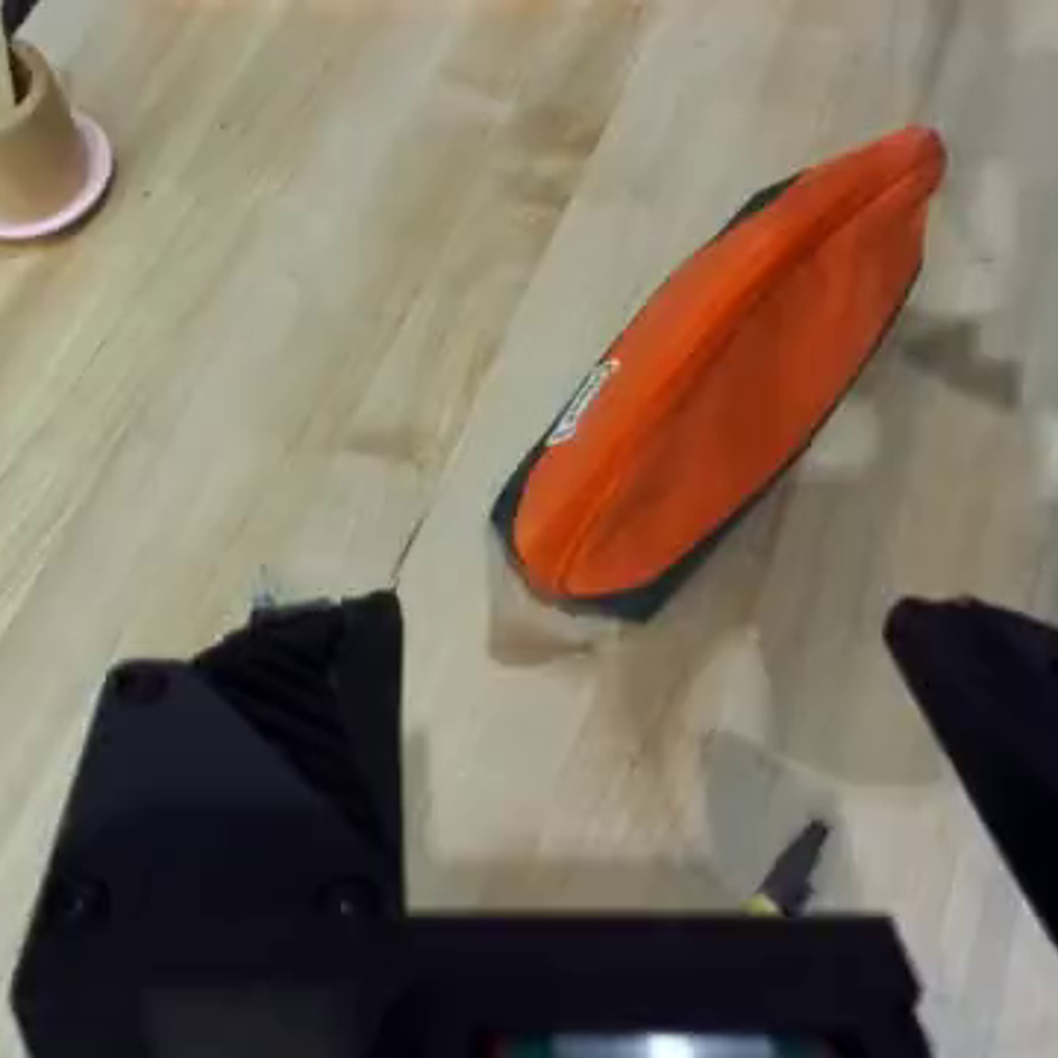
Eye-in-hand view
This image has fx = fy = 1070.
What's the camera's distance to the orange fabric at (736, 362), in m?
0.370 metres
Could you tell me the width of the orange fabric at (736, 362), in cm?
8.2 centimetres
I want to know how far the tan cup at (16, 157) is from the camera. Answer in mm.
473 millimetres
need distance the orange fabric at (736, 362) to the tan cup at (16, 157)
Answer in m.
0.323 metres
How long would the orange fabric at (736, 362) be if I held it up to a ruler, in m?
0.227 metres
